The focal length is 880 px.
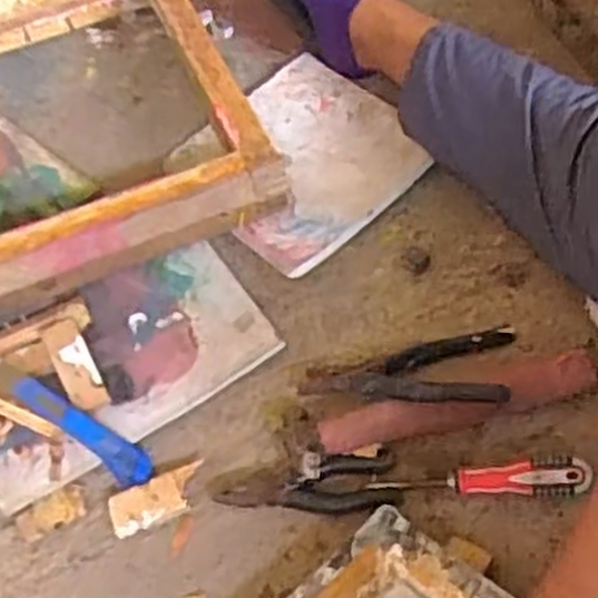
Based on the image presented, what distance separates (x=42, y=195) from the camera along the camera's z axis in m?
0.932

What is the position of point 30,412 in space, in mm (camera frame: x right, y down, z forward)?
(-220, 94, 754)

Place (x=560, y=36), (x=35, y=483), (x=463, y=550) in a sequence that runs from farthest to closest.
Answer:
(x=560, y=36) → (x=35, y=483) → (x=463, y=550)

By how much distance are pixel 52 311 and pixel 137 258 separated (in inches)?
3.65

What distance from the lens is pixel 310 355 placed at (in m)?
0.799

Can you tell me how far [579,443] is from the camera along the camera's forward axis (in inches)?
27.50

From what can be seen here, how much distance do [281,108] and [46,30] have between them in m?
0.327

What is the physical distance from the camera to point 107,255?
0.835 metres

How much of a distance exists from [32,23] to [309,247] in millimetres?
477

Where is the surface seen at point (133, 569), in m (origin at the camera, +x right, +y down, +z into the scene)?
(-0.128, 0.212, 0.704)

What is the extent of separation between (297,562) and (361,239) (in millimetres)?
322

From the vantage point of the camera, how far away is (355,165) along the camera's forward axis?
0.896 m

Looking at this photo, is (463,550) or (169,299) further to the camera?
(169,299)

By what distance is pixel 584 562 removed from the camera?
1.433 ft

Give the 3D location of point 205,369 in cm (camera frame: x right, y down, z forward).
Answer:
(-8.1, 6.2, 79.2)

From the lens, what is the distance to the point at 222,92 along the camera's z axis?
882 millimetres

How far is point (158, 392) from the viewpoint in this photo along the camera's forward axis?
0.788 meters

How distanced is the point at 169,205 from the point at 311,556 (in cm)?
33.9

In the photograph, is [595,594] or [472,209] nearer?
[595,594]

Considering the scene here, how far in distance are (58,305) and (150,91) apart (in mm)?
323

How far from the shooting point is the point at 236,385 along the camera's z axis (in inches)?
31.05

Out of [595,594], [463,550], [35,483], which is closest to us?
[595,594]

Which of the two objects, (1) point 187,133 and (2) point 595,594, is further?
(1) point 187,133
